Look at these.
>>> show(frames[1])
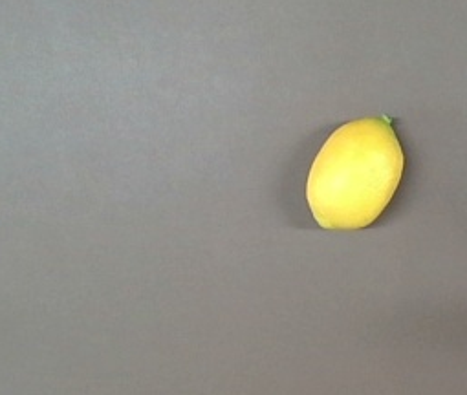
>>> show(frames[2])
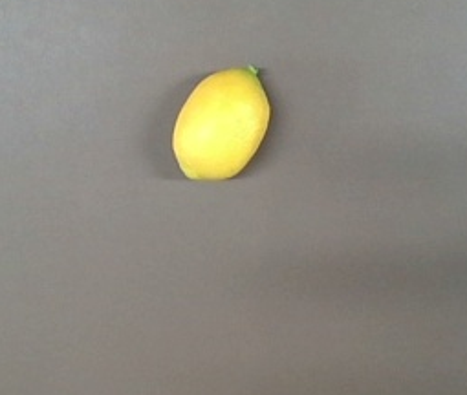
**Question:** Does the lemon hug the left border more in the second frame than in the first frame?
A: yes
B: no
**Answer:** A

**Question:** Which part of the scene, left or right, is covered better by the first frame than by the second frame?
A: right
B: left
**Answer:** B

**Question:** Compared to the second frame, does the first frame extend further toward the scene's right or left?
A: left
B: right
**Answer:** A

